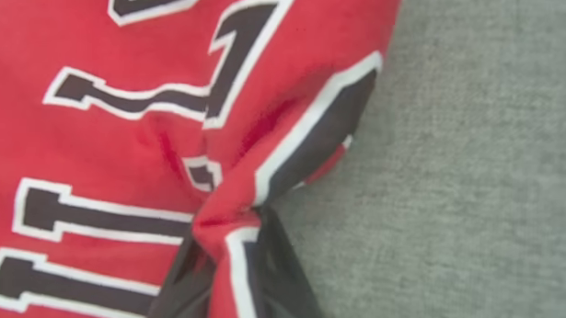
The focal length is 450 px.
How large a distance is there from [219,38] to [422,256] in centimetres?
5.8

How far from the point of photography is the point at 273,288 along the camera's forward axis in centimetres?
7.4

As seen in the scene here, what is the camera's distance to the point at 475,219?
9.1cm

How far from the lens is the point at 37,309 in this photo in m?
0.088

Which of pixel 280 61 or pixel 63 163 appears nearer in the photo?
pixel 280 61

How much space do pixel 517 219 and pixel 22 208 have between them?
4.10 inches

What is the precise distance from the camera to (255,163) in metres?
0.080

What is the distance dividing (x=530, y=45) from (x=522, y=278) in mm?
54

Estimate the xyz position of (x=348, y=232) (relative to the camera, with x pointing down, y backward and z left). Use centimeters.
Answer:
(1.5, -9.4, -1.3)

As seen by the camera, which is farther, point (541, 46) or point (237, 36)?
point (541, 46)

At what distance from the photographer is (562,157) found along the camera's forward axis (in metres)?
0.094

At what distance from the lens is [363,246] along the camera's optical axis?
92mm

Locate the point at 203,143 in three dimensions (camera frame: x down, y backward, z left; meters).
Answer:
(-0.003, -0.091, 0.016)

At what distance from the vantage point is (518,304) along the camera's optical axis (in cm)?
8.2

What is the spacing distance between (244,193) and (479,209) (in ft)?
0.150

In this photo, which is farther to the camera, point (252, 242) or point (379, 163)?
point (379, 163)

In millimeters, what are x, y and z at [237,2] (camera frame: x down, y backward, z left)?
(-31, -90, 9)

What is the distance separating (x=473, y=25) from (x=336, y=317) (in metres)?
0.076

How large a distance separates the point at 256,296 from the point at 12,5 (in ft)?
0.360

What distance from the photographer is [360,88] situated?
8.6cm

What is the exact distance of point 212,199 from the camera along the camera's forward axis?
0.081 metres
